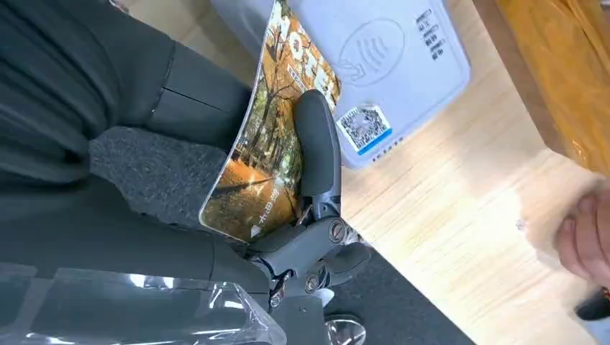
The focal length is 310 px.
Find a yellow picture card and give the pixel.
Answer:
(272,137)

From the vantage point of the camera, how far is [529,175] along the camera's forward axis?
0.239 m

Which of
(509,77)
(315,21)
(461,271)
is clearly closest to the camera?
(315,21)

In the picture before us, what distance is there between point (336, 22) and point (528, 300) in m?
0.345

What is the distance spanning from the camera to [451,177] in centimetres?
22.5

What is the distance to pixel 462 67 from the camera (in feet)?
0.512

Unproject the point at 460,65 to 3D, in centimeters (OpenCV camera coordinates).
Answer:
(7.8, -5.5, 15.5)

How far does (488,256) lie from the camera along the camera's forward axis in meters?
0.273

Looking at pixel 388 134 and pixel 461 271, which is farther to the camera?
pixel 461 271

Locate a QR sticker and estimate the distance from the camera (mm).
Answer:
(364, 128), 161 mm

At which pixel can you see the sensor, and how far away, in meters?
(403, 57), 0.149 meters

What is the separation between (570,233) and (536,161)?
0.290 feet

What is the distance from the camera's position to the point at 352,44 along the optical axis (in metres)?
0.142

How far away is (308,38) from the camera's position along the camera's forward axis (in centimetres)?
13.1

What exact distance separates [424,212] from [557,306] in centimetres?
24.1

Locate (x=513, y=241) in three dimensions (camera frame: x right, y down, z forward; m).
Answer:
(0.183, 0.059, 0.271)

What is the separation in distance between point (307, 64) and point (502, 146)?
16.8 cm

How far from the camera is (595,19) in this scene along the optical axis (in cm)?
11.9

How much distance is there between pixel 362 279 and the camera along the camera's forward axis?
4.344 feet

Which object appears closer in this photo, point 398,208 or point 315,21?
point 315,21
